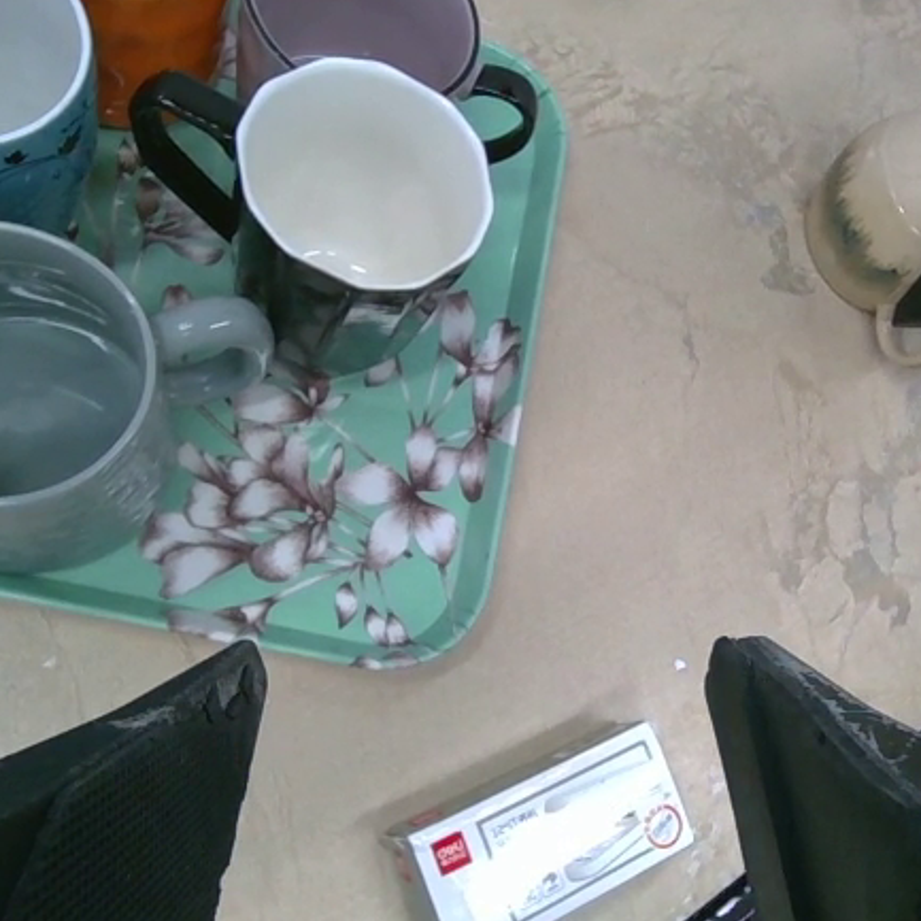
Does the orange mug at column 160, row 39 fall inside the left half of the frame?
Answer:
Yes
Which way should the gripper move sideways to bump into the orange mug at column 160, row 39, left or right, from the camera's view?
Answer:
Left
